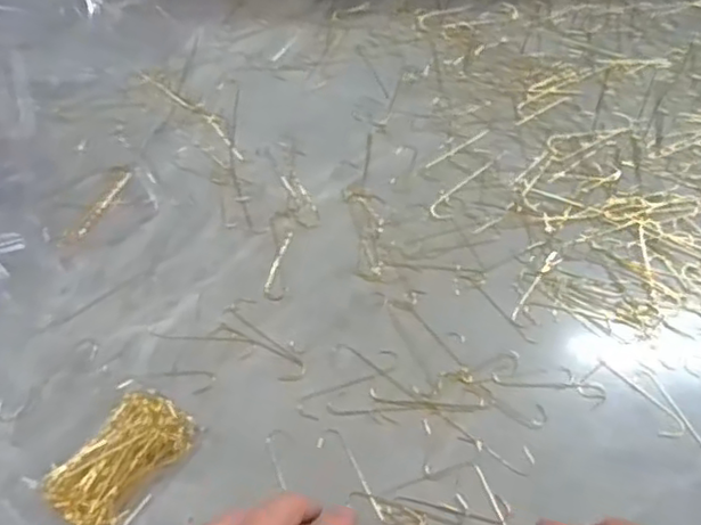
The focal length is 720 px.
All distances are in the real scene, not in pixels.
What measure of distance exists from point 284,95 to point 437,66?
0.111 m

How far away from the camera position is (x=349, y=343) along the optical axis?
410 millimetres

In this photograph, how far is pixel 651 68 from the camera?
52.1cm

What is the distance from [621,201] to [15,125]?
0.400 metres

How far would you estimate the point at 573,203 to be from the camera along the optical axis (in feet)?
1.504

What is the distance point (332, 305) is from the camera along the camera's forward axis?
42.3 centimetres

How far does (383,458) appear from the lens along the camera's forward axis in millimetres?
373

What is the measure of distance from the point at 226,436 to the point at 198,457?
1.7 cm

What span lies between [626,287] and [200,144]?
0.949 feet

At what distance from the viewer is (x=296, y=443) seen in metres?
0.380

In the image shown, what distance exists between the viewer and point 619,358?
40.1 cm

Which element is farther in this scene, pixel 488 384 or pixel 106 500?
pixel 488 384

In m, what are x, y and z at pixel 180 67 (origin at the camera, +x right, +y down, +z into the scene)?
(-0.120, -0.138, 0.532)

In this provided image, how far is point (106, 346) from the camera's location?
0.415m

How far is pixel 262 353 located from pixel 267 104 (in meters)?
0.190

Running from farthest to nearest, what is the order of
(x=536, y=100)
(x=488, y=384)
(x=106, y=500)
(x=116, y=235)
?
1. (x=536, y=100)
2. (x=116, y=235)
3. (x=488, y=384)
4. (x=106, y=500)

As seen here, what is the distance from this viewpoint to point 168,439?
0.370 meters

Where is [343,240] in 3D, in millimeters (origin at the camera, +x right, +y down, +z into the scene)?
(-4, -13, 448)

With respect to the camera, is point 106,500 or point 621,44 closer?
point 106,500

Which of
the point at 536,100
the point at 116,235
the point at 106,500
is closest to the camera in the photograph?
the point at 106,500

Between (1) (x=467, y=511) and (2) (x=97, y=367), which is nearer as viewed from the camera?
(1) (x=467, y=511)

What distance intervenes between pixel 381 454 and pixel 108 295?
7.41 inches

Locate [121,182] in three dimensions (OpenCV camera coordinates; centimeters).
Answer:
(-14.7, -5.1, 47.8)
